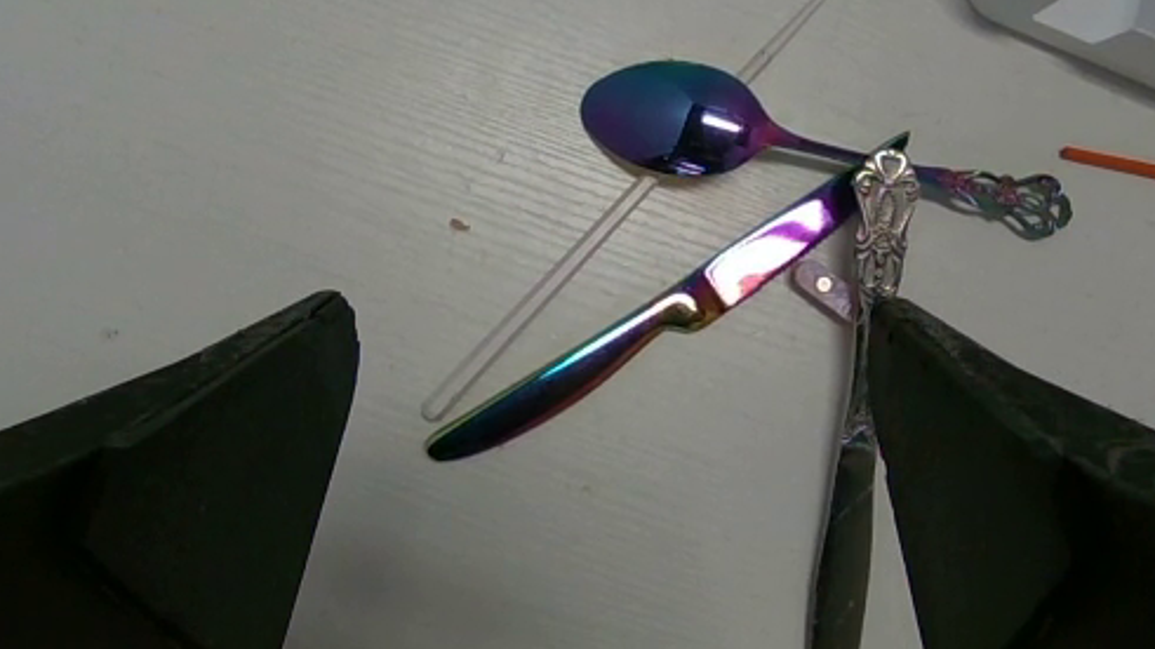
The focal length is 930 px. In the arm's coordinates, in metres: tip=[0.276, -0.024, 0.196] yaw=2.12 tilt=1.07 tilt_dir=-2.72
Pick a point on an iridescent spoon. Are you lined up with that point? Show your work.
Iridescent spoon: pixel (671, 118)
Going straight down, the gripper lands at: (512, 343)
Offset right in the picture ≈ 0.055 m
Offset up in the picture ≈ 0.082 m
Picture right, in the arm's axes = (cos(yaw), sin(yaw)) = (cos(2.12), sin(2.12)) = (-0.522, 0.853)
Picture up, in the arm's axes = (-sin(yaw), cos(yaw)) = (-0.853, -0.522)
Move = offset right × picture right + offset up × picture up = 0.055 × (-0.522, 0.853) + 0.082 × (-0.853, -0.522) = (-0.099, 0.004) m
Goal = tip + move = (0.276, -0.024) + (-0.099, 0.004) = (0.177, -0.020) m
Distance to move = √((-0.099)² + 0.004²) = 0.099 m
Lined up (within 0.02 m)? 0.099 ≥ 0.02, so no
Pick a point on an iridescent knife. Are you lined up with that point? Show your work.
Iridescent knife: pixel (749, 262)
Going straight down, the gripper lands at: (512, 343)
Offset right in the picture ≈ 0.087 m
Offset up in the picture ≈ 0.031 m
Picture right, in the arm's axes = (cos(yaw), sin(yaw)) = (cos(2.12), sin(2.12)) = (-0.522, 0.853)
Picture up, in the arm's axes = (-sin(yaw), cos(yaw)) = (-0.853, -0.522)
Move = offset right × picture right + offset up × picture up = 0.087 × (-0.522, 0.853) + 0.031 × (-0.853, -0.522) = (-0.072, 0.058) m
Goal = tip + move = (0.276, -0.024) + (-0.072, 0.058) = (0.204, 0.034) m
Distance to move = √((-0.072)² + 0.058²) = 0.092 m
Lined up (within 0.02 m)? 0.092 ≥ 0.02, so no
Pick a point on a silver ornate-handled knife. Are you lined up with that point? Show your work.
Silver ornate-handled knife: pixel (885, 184)
Going straight down, the gripper lands at: (512, 343)
Offset right in the picture ≈ 0.137 m
Offset up in the picture ≈ 0.061 m
Picture right, in the arm's axes = (cos(yaw), sin(yaw)) = (cos(2.12), sin(2.12)) = (-0.522, 0.853)
Picture up, in the arm's axes = (-sin(yaw), cos(yaw)) = (-0.853, -0.522)
Move = offset right × picture right + offset up × picture up = 0.137 × (-0.522, 0.853) + 0.061 × (-0.853, -0.522) = (-0.124, 0.085) m
Goal = tip + move = (0.276, -0.024) + (-0.124, 0.085) = (0.152, 0.061) m
Distance to move = √((-0.124)² + 0.085²) = 0.150 m
Lined up (within 0.02 m)? 0.150 ≥ 0.02, so no
